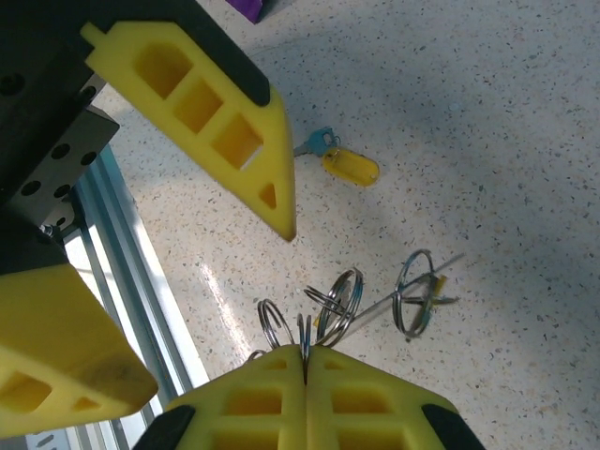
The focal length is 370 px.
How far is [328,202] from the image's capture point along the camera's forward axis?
29.9 centimetres

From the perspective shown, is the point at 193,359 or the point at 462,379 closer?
the point at 462,379

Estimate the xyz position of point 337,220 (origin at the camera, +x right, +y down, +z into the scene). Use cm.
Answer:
(2.8, -0.6, 29.4)

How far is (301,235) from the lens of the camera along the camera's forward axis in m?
0.298

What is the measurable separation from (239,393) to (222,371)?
0.234 meters

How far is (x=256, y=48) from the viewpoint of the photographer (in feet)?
1.189

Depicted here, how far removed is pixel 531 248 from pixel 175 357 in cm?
28.3

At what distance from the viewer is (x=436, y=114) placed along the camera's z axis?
29.6cm

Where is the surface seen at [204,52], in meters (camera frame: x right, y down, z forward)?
(-0.021, -0.039, 0.081)

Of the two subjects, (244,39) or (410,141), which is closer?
(410,141)

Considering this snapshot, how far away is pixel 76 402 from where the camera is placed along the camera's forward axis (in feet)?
0.311

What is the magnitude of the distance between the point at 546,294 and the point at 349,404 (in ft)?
0.755

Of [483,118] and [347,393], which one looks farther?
[483,118]

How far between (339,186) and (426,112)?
9.2cm

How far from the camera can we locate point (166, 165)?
13.88 inches

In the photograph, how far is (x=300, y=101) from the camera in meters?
0.332

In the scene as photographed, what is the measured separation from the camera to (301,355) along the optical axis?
83mm
